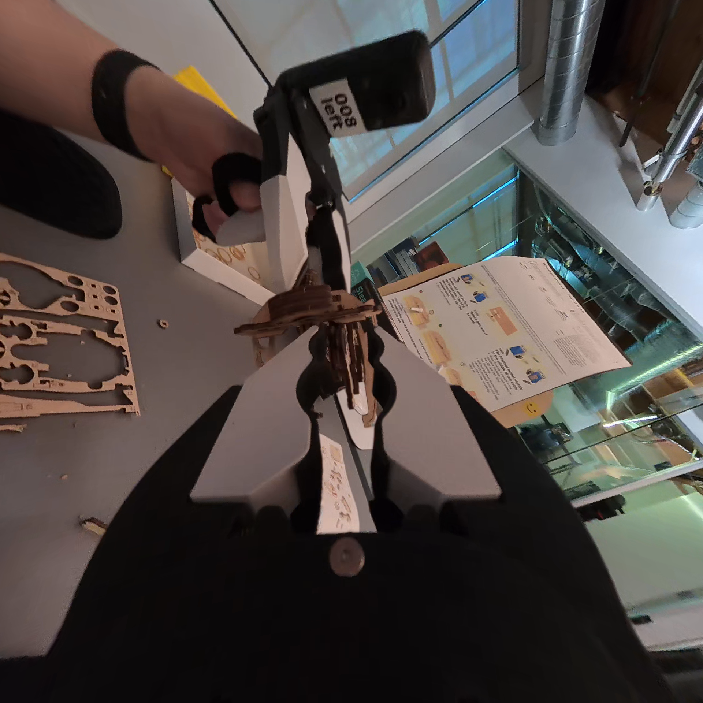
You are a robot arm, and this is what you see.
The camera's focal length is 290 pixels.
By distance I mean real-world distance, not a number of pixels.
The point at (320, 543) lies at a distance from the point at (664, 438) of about 513 centimeters.
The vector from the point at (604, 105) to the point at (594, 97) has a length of 14 centimeters.
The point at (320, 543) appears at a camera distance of 5 centimeters.
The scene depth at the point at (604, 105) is 274 centimeters.
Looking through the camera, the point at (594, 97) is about 280 centimeters away.
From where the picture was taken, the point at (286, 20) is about 212 centimeters away.
